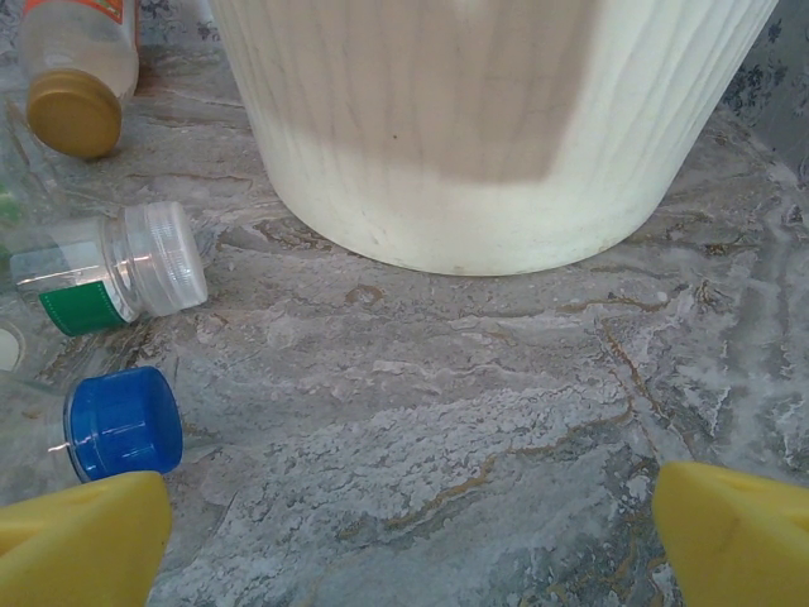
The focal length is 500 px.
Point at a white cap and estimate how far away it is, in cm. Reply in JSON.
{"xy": [164, 252], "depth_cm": 16.6}
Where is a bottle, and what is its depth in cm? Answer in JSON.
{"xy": [77, 44], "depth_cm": 27.1}
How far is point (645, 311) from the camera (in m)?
0.199
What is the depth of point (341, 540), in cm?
14.3
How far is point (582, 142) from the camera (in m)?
0.155
